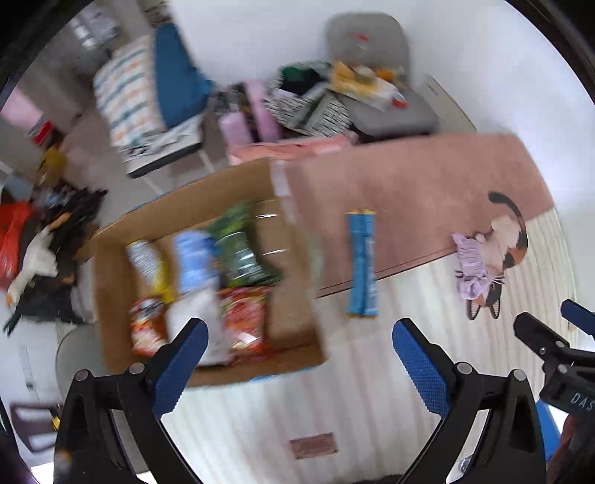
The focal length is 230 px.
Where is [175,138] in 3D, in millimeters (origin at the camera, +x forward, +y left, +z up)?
(792, 532, 494)

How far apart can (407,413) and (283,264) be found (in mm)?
352

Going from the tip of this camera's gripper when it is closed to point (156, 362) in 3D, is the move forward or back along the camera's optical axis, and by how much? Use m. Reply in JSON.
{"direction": "back", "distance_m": 0.061}

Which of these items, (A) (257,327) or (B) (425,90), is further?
(B) (425,90)

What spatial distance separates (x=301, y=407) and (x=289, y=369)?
14.2 centimetres

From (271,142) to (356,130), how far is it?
36.7cm

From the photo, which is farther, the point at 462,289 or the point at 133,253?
the point at 133,253

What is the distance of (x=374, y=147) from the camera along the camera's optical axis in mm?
418

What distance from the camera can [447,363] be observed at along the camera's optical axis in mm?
67

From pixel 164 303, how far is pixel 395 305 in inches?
15.51

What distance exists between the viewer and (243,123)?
77.8 cm

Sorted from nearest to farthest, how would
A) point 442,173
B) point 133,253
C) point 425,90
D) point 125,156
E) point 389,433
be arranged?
point 389,433, point 133,253, point 442,173, point 425,90, point 125,156

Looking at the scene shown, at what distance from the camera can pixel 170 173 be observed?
1.32 m

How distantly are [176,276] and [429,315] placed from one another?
45.5cm

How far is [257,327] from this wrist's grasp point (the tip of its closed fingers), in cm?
20.0

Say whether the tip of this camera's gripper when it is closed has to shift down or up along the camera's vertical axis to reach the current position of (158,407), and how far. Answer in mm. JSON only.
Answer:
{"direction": "down", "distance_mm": 19}

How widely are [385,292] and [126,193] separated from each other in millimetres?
1830

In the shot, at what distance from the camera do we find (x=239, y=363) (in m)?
0.30

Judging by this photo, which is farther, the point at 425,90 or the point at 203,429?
the point at 425,90

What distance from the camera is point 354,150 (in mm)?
418

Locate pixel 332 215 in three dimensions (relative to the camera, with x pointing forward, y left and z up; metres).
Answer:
(0.388, -0.058, 0.064)

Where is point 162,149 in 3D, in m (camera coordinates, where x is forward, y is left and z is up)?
(0.807, 0.605, 0.456)

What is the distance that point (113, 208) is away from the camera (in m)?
1.31

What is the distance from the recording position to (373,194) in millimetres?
393

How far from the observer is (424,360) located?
7.4 centimetres

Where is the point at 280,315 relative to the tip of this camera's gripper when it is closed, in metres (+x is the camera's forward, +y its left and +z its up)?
(0.219, 0.028, -0.065)

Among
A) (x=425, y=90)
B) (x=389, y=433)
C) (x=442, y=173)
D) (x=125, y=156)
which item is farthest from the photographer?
(x=125, y=156)
